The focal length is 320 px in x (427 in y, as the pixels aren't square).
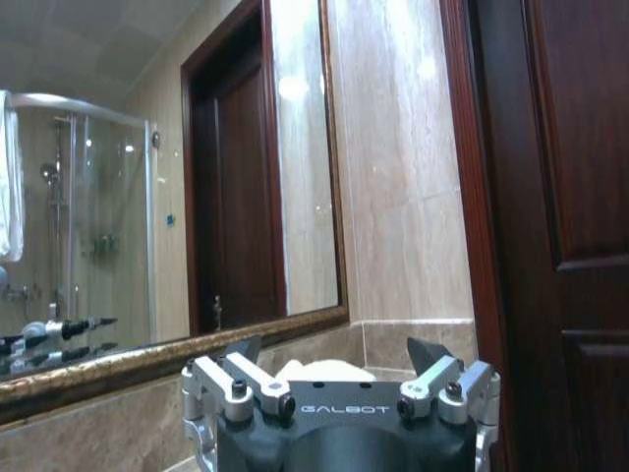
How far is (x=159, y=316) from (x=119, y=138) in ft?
3.19

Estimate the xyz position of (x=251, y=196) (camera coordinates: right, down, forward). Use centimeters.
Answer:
(-34.9, -17.4, 168.5)

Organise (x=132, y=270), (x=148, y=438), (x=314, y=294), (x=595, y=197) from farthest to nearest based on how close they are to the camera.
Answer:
(x=132, y=270)
(x=314, y=294)
(x=595, y=197)
(x=148, y=438)

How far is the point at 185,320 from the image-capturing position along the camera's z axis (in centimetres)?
187.4

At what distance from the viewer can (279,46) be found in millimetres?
1461

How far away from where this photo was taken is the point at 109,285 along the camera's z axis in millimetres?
2254

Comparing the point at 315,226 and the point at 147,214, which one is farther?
the point at 147,214

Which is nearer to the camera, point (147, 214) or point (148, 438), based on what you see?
point (148, 438)

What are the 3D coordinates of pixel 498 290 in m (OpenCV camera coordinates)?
(0.500, 0.104, 0.880)

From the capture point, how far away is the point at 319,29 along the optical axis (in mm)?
1200

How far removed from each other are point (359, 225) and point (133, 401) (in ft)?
2.69

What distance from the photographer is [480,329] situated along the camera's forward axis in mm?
894

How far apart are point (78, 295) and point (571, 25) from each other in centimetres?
277.5

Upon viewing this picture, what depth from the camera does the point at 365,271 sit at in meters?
1.15

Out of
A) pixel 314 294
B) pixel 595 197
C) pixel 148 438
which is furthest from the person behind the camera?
pixel 314 294

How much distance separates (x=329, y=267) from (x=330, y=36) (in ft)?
2.30

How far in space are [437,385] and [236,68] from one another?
74.49 inches

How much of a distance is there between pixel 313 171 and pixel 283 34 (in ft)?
1.68

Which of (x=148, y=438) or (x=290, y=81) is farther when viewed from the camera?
(x=290, y=81)

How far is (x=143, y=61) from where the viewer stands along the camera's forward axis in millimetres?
2250

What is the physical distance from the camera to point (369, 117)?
3.856ft

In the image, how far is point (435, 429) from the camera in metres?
0.12

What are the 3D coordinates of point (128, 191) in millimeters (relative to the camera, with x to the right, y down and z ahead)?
(-1378, -269, 2330)
